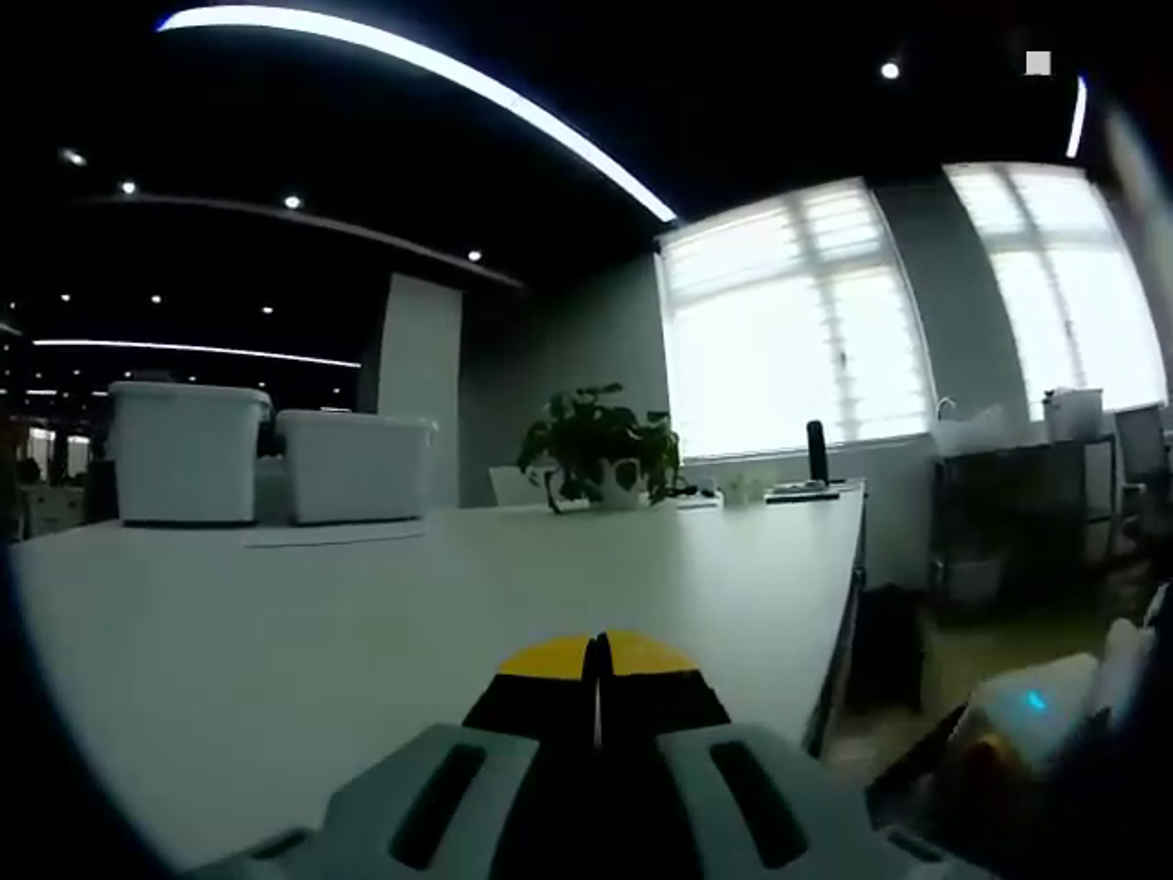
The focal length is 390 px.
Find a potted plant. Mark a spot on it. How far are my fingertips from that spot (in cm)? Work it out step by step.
Where the fingertips would meet: at (590, 595), depth ≈ 12.4 cm
Potted plant: at (600, 448), depth ≈ 94.8 cm
Ahead = object depth - fingertip depth = 94.8 - 12.4 = 82.4 cm
Right of the fingertips ≈ 0.7 cm
Down from the fingertips ≈ -4.5 cm
Total distance = √(ahead² + right² + down²) = √(82.4² + 0.7² + (-4.5)²) = 82.5 cm
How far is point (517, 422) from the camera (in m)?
3.383
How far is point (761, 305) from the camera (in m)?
2.198
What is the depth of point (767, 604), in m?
0.197
